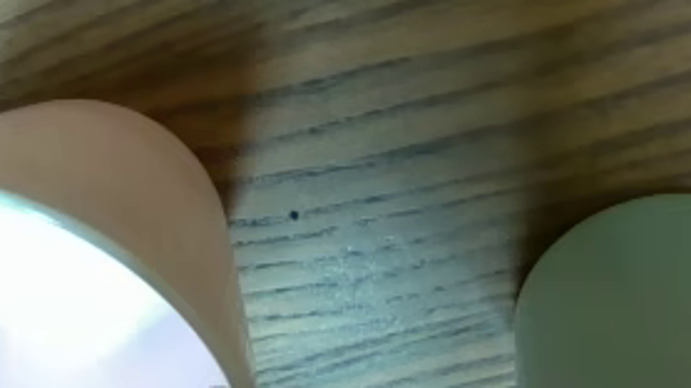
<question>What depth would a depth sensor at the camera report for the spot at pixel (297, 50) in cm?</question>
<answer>14.8</answer>
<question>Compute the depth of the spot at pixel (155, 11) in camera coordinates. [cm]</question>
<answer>14.5</answer>
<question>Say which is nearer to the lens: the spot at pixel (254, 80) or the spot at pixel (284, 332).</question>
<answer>spot at pixel (254, 80)</answer>
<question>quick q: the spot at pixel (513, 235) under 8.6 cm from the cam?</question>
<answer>No.</answer>
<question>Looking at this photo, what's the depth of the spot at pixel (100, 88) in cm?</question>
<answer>15.3</answer>
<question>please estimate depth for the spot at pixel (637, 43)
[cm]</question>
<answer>14.7</answer>
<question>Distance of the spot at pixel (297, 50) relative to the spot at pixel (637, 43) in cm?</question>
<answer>6.0</answer>
